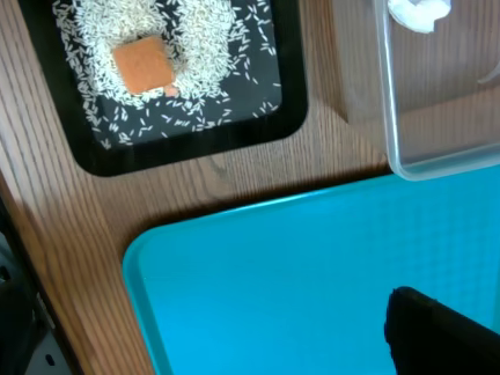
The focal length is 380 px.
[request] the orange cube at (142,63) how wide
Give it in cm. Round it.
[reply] About 4 cm across.
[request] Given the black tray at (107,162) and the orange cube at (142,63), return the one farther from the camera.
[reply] The black tray is more distant.
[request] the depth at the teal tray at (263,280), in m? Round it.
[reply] Roughly 0.39 m.
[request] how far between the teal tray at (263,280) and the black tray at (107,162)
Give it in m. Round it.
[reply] Estimated: 0.20 m.
